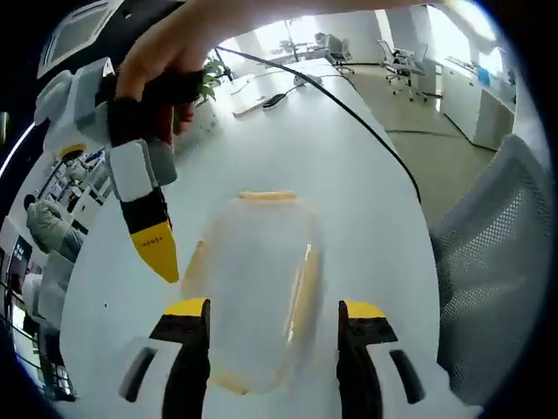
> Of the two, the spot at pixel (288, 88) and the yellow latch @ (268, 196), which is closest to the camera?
Between the yellow latch @ (268, 196) and the spot at pixel (288, 88), the nearer to the camera turns out to be the yellow latch @ (268, 196).
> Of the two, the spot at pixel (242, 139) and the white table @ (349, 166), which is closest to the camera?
Between the white table @ (349, 166) and the spot at pixel (242, 139), the nearer to the camera turns out to be the white table @ (349, 166).
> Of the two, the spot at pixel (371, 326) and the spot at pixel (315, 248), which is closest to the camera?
Between the spot at pixel (315, 248) and the spot at pixel (371, 326), the nearer to the camera turns out to be the spot at pixel (371, 326).
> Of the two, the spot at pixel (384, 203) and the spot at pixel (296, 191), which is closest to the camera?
Between the spot at pixel (296, 191) and the spot at pixel (384, 203), the nearer to the camera turns out to be the spot at pixel (384, 203).
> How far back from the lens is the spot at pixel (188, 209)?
The z-distance from the camera to the spot at pixel (188, 209) is 342 millimetres.
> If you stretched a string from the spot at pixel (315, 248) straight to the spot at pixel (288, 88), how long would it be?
A string stretched from the spot at pixel (315, 248) to the spot at pixel (288, 88) would measure 730 millimetres.
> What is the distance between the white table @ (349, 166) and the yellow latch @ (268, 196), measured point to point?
The yellow latch @ (268, 196) lies at a distance from the white table @ (349, 166) of about 146 millimetres.
